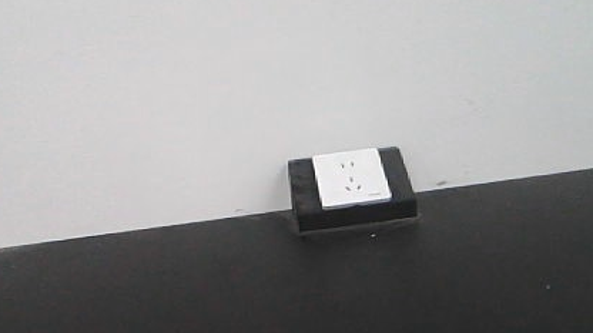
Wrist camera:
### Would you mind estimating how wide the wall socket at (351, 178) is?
Somewhere near 3.3 inches.

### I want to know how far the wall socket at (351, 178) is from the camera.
About 34.4 inches.

